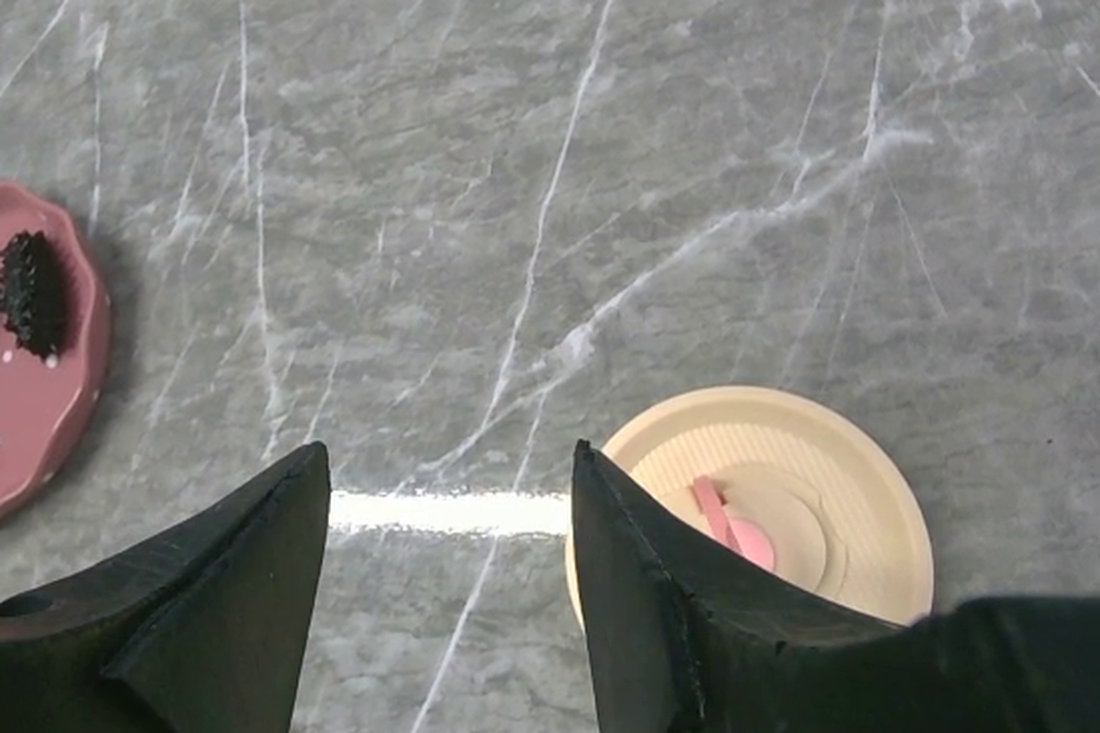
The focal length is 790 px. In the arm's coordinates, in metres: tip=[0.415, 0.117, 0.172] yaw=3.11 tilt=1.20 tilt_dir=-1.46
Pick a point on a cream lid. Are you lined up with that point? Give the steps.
Cream lid: at (820, 493)
Going straight down, the gripper lands at: (618, 535)
Offset right in the picture ≈ 0.070 m
Offset up in the picture ≈ 0.010 m
Picture right, in the arm's axes = (cos(yaw), sin(yaw)) = (cos(3.11), sin(3.11)) = (-1.000, 0.032)
Picture up, in the arm's axes = (-sin(yaw), cos(yaw)) = (-0.032, -1.000)
Move = offset right × picture right + offset up × picture up = 0.070 × (-1.000, 0.032) + 0.010 × (-0.032, -1.000) = (-0.070, -0.008) m
Target = tip + move = (0.415, 0.117) + (-0.070, -0.008) = (0.345, 0.109) m
Length of the move = √((-0.070)² + (-0.008)²) = 0.070 m
Lined up (within 0.02 m)? 0.070 ≥ 0.02, so no
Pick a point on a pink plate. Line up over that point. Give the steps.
Pink plate: at (39, 413)
Going straight down, the gripper lands at: (618, 535)
Offset right in the picture ≈ -0.284 m
Offset up in the picture ≈ 0.066 m
Picture right, in the arm's axes = (cos(yaw), sin(yaw)) = (cos(3.11), sin(3.11)) = (-1.000, 0.032)
Picture up, in the arm's axes = (-sin(yaw), cos(yaw)) = (-0.032, -1.000)
Move = offset right × picture right + offset up × picture up = -0.284 × (-1.000, 0.032) + 0.066 × (-0.032, -1.000) = (0.282, -0.075) m
Target = tip + move = (0.415, 0.117) + (0.282, -0.075) = (0.697, 0.042) m
Length of the move = √(0.282² + (-0.075)²) = 0.292 m
Lined up to begin with (within 0.02 m)? 0.292 ≥ 0.02, so no
